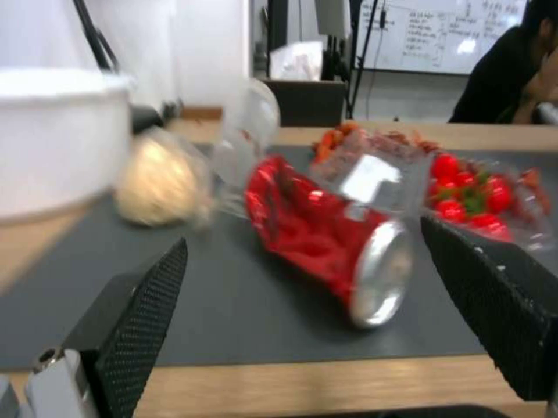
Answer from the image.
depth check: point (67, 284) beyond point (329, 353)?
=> Yes
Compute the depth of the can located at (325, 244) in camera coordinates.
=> 19.6 cm
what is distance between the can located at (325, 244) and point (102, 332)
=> 14.6 cm
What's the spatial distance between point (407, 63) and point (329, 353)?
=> 279.3 cm
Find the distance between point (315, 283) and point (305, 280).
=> 0.9 cm
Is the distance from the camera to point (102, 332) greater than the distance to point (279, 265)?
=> No
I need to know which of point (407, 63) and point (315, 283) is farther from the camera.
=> Point (407, 63)
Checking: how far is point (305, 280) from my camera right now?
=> 22.8 cm
